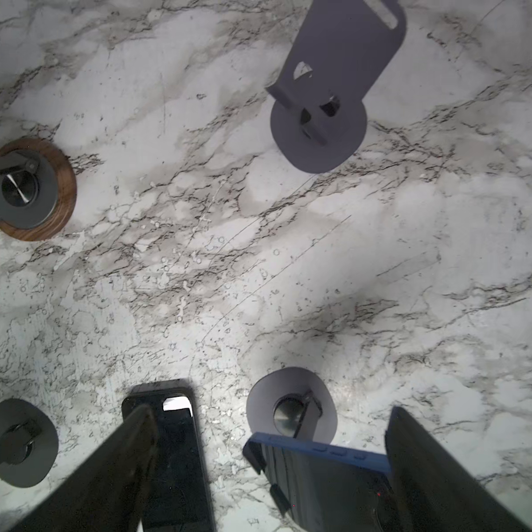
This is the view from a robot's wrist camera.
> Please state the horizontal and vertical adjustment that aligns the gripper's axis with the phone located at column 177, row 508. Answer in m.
0.095 m left / 0.242 m down
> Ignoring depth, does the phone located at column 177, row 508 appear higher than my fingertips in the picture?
no
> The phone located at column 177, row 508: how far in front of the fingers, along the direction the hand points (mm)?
93 mm
